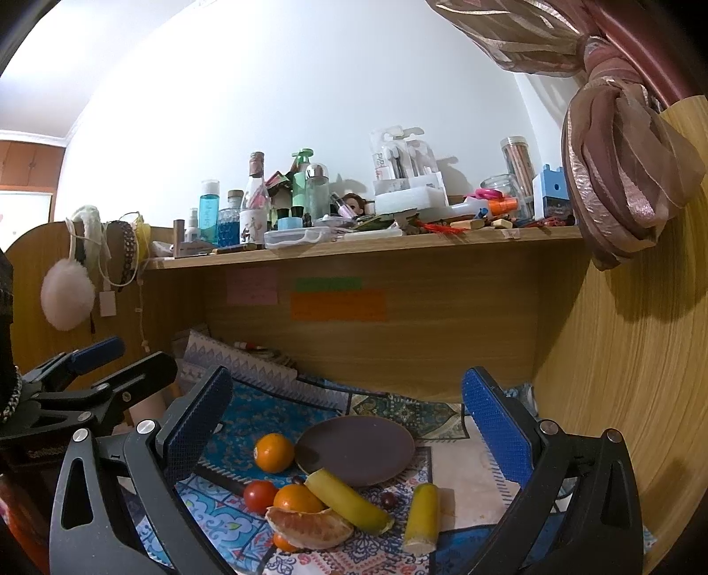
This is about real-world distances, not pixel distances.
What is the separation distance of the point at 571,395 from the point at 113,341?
0.551 m

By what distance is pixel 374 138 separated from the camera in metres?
0.459

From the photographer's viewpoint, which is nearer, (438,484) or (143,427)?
(143,427)

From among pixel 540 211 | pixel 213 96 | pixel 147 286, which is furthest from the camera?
pixel 213 96

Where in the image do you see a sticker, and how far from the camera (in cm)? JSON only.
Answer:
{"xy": [259, 453], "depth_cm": 34.5}

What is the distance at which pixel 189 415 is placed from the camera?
0.073 meters

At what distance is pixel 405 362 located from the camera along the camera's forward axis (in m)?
0.530

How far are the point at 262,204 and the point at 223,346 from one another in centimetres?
26.1

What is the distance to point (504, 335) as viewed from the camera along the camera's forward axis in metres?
0.466

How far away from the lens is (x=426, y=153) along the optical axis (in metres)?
0.442

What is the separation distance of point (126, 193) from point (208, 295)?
65.8 centimetres

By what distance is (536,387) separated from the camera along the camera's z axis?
16.32 inches

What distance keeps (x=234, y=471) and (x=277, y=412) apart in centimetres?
16.8

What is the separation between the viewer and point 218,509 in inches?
9.44

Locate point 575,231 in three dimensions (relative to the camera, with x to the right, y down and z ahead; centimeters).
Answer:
(27.5, -7.3, 23.6)

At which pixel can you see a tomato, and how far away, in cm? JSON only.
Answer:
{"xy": [260, 496], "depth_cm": 25.3}

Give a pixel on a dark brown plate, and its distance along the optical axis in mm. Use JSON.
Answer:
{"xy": [356, 449], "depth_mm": 405}

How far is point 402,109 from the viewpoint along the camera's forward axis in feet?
1.597

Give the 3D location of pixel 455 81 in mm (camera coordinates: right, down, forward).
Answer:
(246, -476, 441)

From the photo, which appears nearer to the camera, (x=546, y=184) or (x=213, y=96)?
(x=546, y=184)
